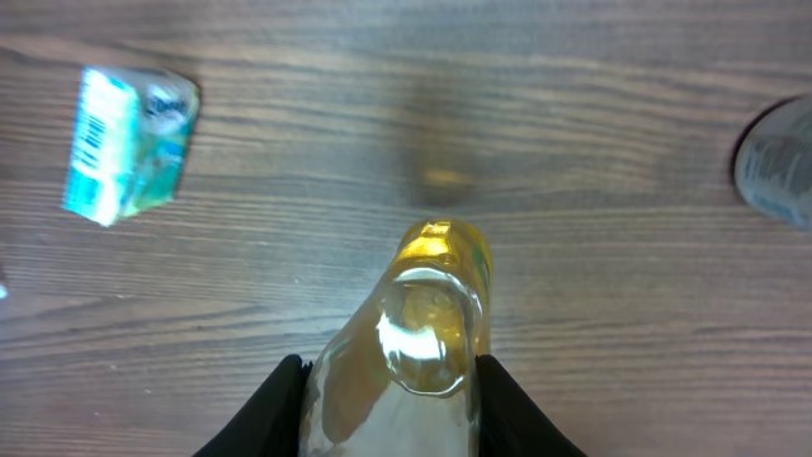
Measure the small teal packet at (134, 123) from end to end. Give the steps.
Physical size ~ 7.4 cm
Edges: (121, 217), (143, 70)
Size in pixels = sqrt((143 - 121)**2 + (217 - 70)**2) = 149 px
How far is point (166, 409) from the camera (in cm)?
31.6
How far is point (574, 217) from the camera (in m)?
0.250
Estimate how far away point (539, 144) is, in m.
0.234
